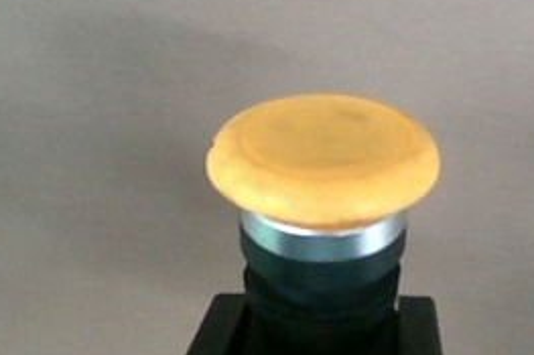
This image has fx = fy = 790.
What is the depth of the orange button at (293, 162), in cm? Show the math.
Real size ≈ 3.8 cm
Edge pixels: (208, 162), (439, 162)
Size in pixels = 439 - 208 = 231 px
Distance from the camera = focal length · real size / size in pixels = 790 · 3.8 / 231 = 13.0 cm
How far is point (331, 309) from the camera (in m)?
0.129
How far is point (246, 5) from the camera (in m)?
0.235
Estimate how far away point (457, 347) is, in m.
0.252
